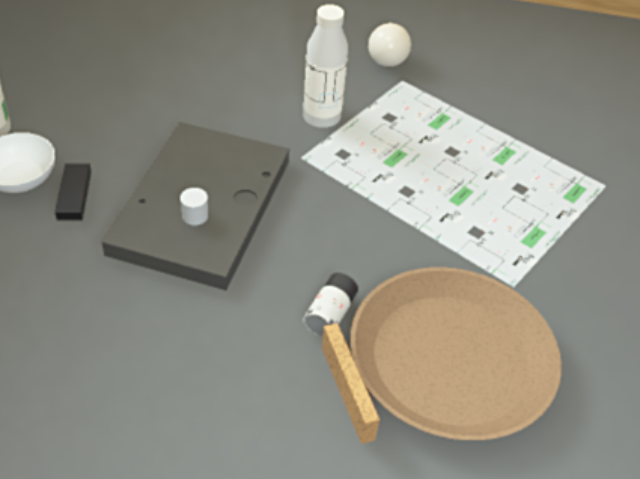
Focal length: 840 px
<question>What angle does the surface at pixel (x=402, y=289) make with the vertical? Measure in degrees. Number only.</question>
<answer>48</answer>
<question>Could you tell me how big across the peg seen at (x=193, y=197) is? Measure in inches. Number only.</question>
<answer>1</answer>
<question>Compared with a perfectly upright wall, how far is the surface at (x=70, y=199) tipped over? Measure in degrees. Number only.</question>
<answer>90</answer>
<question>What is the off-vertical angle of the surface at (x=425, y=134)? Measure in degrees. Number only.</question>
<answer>90</answer>
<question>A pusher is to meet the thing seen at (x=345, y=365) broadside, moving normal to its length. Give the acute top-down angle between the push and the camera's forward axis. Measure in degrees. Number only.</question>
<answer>71</answer>
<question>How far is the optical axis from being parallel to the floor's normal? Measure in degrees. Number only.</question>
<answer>42</answer>
